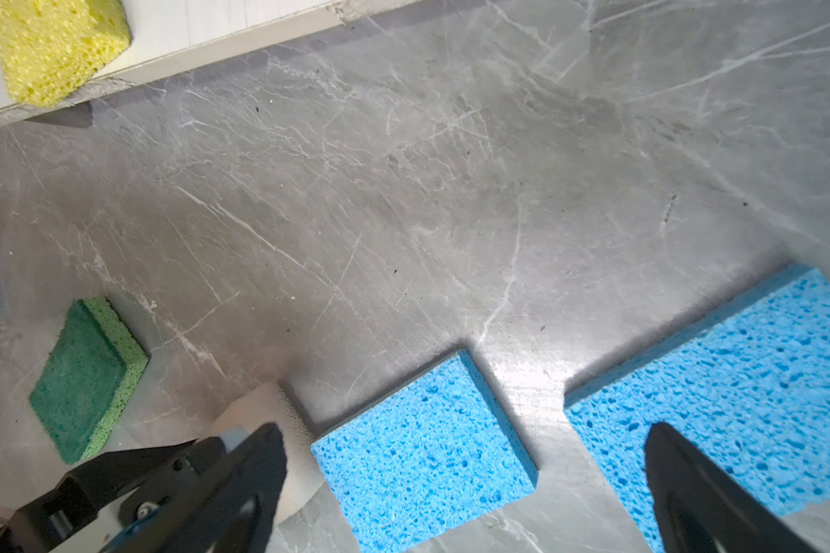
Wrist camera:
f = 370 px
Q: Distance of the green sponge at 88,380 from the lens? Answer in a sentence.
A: In this image, the depth of the green sponge at 88,380 is roughly 28.7 cm.
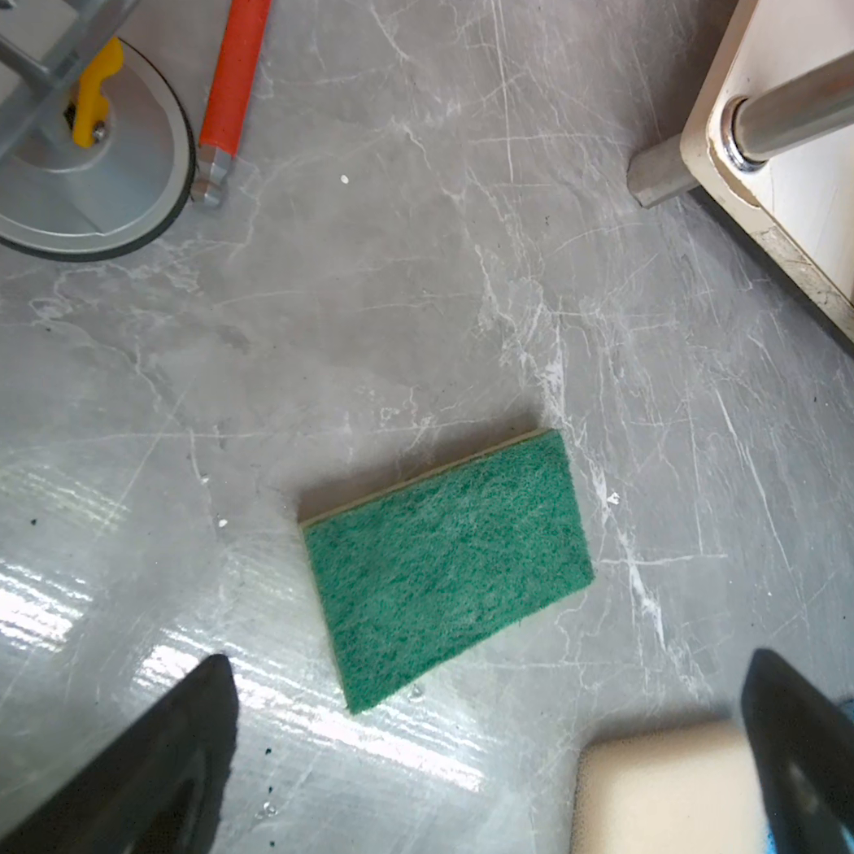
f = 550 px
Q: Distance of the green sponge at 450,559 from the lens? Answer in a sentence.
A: In this image, the depth of the green sponge at 450,559 is roughly 21.6 cm.
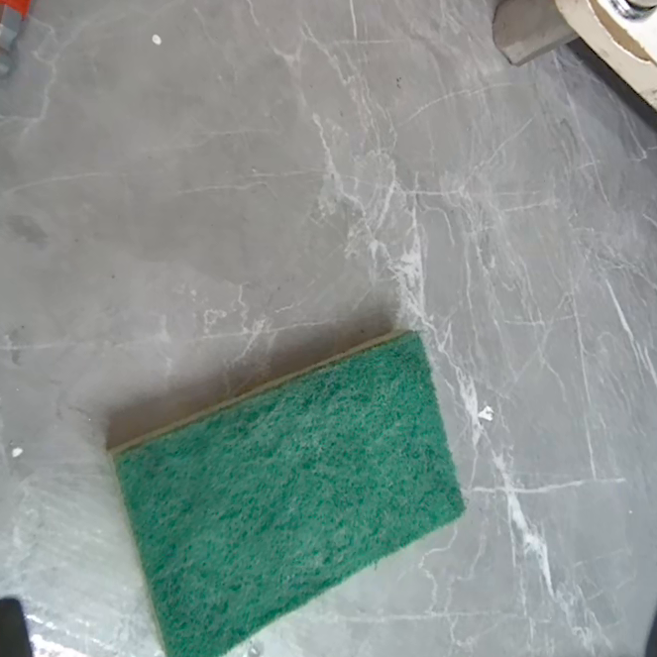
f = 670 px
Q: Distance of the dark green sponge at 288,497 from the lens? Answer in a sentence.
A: In this image, the depth of the dark green sponge at 288,497 is roughly 21.9 cm.
